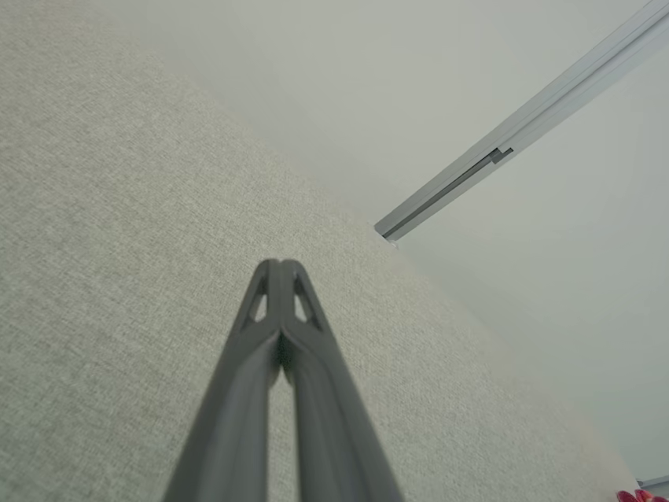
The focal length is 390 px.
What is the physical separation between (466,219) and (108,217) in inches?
26.83

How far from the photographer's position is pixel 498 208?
745 millimetres

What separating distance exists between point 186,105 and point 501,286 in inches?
28.65

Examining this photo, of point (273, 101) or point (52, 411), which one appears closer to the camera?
point (52, 411)

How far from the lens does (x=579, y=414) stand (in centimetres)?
53.6

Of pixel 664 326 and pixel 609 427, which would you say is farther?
pixel 609 427

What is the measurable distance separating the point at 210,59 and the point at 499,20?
451 millimetres

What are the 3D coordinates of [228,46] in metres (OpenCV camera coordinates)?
(-0.174, -0.339, 0.613)

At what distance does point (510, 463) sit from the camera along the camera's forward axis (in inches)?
12.66

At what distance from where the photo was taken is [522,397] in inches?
16.61

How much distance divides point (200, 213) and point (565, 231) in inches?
28.52

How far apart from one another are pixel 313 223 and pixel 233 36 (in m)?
0.44

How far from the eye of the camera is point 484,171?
2.322 feet

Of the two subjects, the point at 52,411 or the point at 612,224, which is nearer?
the point at 52,411

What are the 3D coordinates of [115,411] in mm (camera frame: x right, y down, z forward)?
(-86, 63, 143)

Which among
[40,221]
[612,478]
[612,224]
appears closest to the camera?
[40,221]

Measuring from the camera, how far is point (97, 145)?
0.21 m

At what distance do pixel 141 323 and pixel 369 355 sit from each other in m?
0.16

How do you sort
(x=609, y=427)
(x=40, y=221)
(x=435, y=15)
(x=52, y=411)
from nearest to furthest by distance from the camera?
1. (x=52, y=411)
2. (x=40, y=221)
3. (x=435, y=15)
4. (x=609, y=427)

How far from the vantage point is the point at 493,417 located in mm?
347

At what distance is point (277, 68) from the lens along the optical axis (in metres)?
0.62

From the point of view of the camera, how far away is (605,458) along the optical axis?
19.82 inches

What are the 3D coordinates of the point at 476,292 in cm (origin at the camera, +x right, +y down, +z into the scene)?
(29.5, 8.7, 85.2)
